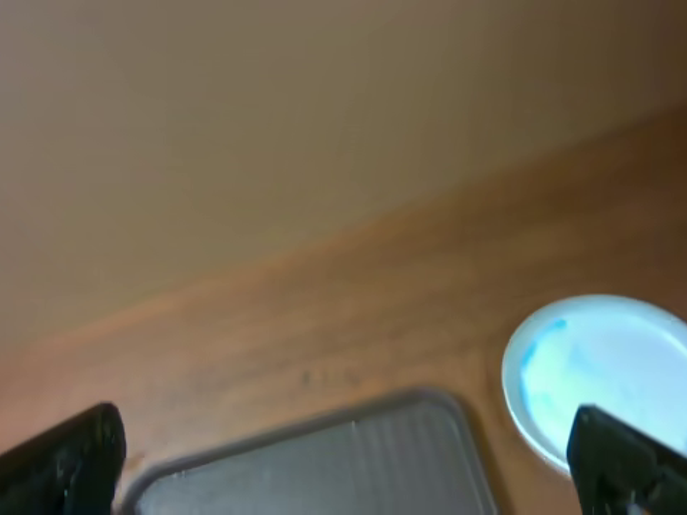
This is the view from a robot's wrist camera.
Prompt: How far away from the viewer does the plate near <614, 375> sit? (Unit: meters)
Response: 0.447 meters

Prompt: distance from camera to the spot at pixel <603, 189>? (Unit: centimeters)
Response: 62.1 centimeters

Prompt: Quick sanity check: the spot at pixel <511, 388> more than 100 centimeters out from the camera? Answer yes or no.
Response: no

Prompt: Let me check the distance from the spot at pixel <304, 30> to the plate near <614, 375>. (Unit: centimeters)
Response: 49.4 centimeters

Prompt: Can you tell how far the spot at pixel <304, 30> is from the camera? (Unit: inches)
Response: 20.9 inches

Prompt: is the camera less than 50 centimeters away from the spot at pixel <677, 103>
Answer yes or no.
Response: no

